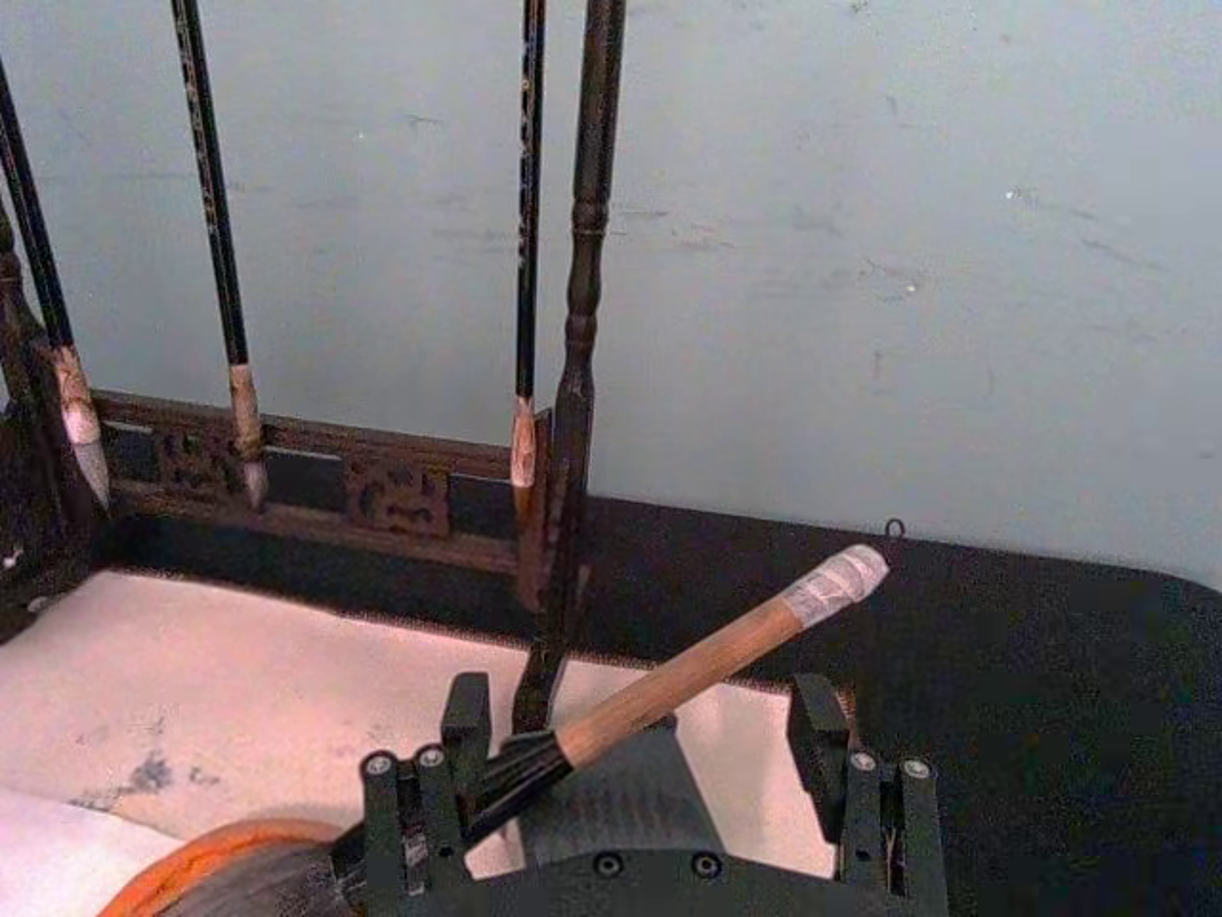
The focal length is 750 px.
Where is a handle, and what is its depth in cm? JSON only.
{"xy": [846, 577], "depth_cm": 23.2}
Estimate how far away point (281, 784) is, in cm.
28.7
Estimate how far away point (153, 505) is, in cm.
34.8
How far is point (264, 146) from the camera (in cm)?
43.5
